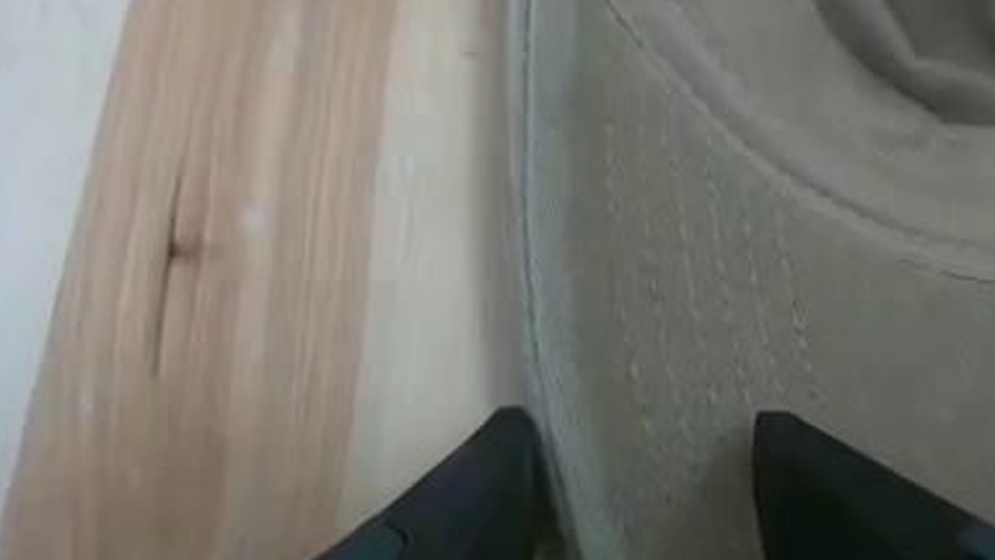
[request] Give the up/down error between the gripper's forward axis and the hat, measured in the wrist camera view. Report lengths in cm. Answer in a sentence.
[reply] That's 4.3 cm up, gripper frame.
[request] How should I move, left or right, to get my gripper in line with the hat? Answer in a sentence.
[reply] I'd say right.
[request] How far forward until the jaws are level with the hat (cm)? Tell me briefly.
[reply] 2.7 cm forward.
